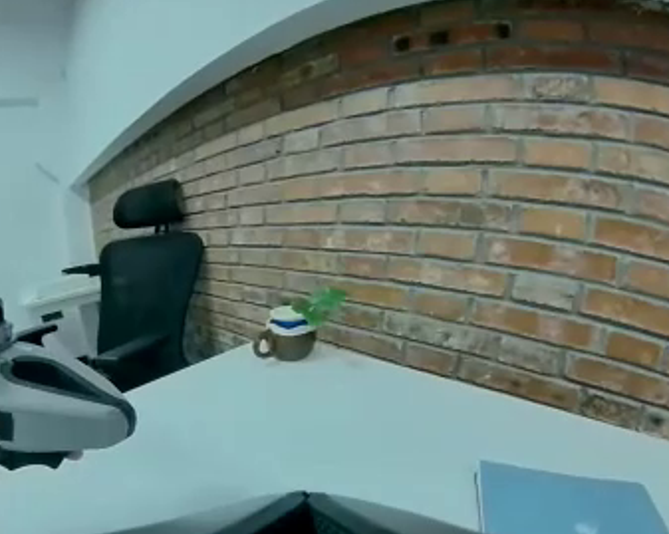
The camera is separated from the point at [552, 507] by 19.4 cm.
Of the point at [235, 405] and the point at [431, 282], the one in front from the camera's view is the point at [235, 405].
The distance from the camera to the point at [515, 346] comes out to 50.6 cm.
